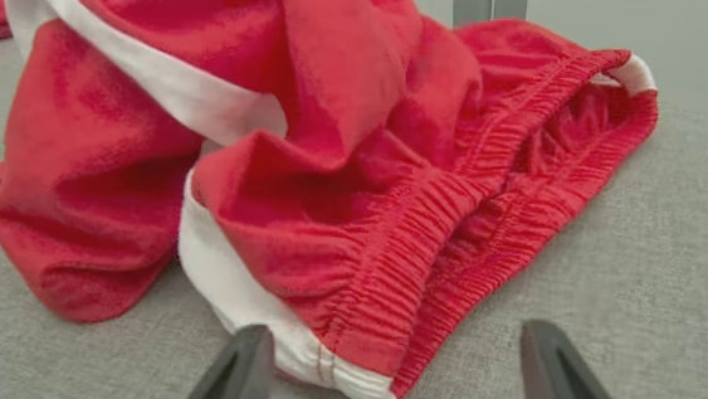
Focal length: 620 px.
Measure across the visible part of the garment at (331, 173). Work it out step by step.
True size ≈ 15.6 cm
Edges: (20, 78), (547, 239)
Apparent size = √((547 − 20)² + (239 − 78)²) = 551 px
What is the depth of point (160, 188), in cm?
17.8
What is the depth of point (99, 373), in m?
0.172
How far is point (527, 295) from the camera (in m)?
0.183
